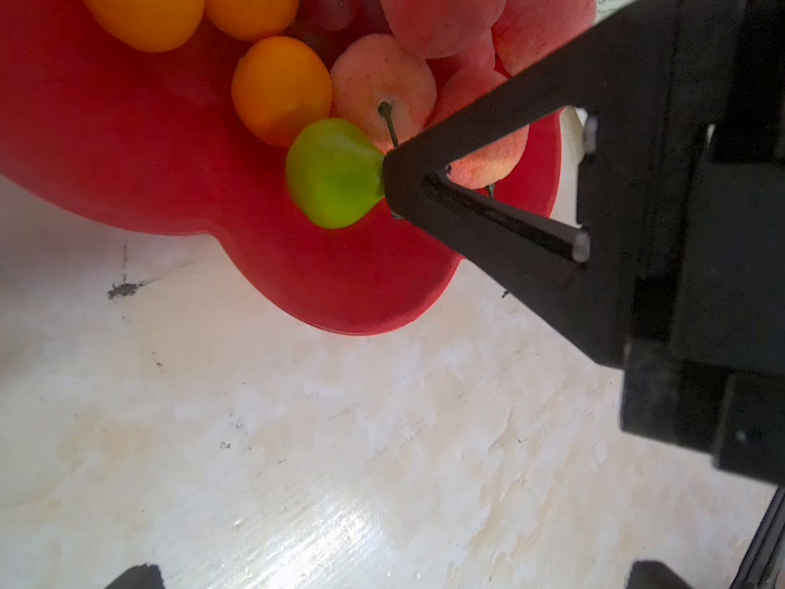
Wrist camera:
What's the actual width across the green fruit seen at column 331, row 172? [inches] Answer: Approx. 1.1 inches.
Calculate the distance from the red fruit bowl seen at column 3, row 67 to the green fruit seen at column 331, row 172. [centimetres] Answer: Approx. 7.5 centimetres.
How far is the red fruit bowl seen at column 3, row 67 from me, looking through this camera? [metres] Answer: Approx. 0.103 metres.
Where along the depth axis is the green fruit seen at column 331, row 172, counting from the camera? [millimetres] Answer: Approx. 137 millimetres.
